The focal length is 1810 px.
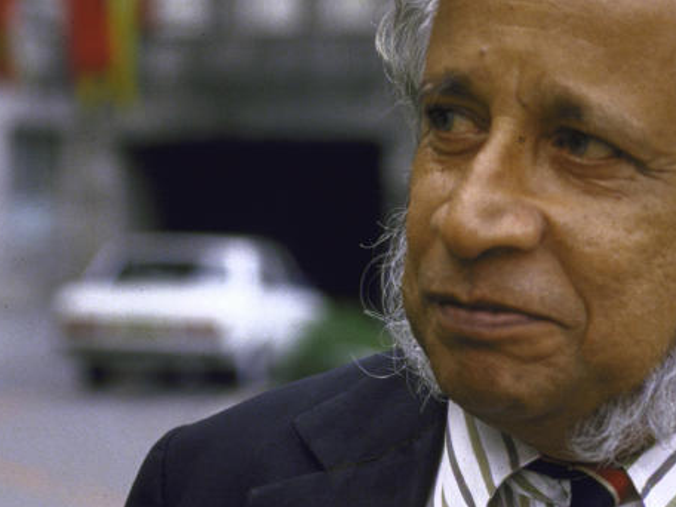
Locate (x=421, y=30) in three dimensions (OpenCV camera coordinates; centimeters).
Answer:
(8, -22, 182)

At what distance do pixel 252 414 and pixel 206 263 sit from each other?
53.9 ft

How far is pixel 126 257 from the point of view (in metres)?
18.1

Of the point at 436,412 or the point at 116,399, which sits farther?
the point at 116,399

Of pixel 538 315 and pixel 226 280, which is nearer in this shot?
pixel 538 315

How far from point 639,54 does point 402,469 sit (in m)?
0.47

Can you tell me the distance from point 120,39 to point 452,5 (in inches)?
758

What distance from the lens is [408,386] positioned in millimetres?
1861

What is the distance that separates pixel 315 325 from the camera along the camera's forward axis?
16.3m

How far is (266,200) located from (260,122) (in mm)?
3499

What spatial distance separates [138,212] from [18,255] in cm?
155

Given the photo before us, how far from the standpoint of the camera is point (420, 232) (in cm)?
166

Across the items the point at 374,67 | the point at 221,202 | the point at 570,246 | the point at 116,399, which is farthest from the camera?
the point at 221,202

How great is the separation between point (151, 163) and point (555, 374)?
2251 cm

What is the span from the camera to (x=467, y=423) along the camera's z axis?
5.74ft

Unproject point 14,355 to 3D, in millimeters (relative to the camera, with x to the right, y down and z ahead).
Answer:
(-3511, 1104, 19708)

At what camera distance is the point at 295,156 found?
27.3 m

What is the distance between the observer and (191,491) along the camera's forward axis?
5.93 ft

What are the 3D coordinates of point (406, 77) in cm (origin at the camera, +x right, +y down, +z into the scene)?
(7, -18, 186)

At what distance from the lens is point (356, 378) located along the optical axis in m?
1.91

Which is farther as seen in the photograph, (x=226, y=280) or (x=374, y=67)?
(x=374, y=67)

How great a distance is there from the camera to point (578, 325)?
1607mm

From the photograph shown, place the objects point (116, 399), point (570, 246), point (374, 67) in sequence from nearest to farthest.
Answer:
point (570, 246)
point (116, 399)
point (374, 67)
